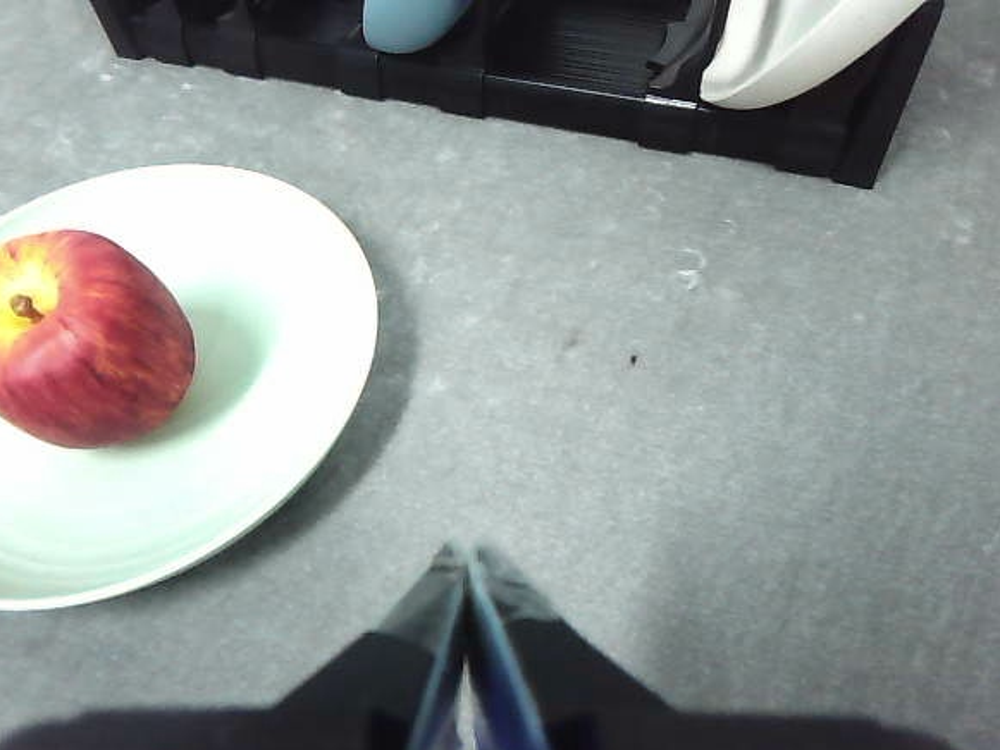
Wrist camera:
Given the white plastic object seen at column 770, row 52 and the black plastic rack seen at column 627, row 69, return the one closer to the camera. The closer one is the white plastic object.
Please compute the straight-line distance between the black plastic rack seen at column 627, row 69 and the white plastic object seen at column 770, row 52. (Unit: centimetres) Roughly 11.3 cm in a straight line.
